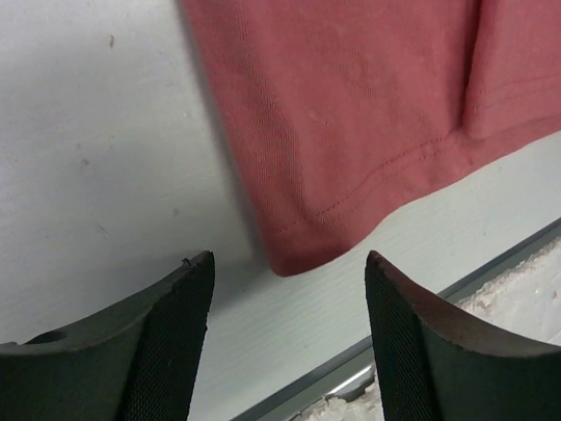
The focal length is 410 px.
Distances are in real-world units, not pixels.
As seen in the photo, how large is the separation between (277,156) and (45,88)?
0.230ft

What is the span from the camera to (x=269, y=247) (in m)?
0.152

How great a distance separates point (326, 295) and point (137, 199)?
0.093 m

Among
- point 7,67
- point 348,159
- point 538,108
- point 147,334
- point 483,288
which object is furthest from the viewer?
point 483,288

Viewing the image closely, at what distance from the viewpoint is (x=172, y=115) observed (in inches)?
5.07

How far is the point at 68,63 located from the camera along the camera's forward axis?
11.3cm

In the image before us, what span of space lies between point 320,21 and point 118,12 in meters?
0.062

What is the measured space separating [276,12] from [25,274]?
11.3cm

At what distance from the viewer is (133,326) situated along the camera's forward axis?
8.3 cm

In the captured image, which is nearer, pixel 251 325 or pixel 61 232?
pixel 61 232

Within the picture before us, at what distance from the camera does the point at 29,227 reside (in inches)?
4.88

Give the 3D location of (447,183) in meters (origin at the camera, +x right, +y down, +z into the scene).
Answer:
(0.076, -0.012, 0.181)

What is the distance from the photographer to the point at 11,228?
12.2 cm

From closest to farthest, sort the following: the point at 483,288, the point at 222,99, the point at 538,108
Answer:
the point at 222,99 → the point at 538,108 → the point at 483,288

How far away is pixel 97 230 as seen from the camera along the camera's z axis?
0.132m

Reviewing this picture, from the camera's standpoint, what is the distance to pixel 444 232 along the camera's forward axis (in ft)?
0.660

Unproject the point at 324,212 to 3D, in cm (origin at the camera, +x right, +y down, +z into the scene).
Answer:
(1.7, 0.1, 15.5)

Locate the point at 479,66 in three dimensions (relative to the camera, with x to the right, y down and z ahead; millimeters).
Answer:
(80, -58, 157)

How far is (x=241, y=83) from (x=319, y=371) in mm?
142

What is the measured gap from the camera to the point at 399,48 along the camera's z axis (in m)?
0.148

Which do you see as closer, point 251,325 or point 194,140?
point 194,140

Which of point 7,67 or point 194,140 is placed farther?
point 194,140

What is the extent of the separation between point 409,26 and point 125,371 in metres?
0.143
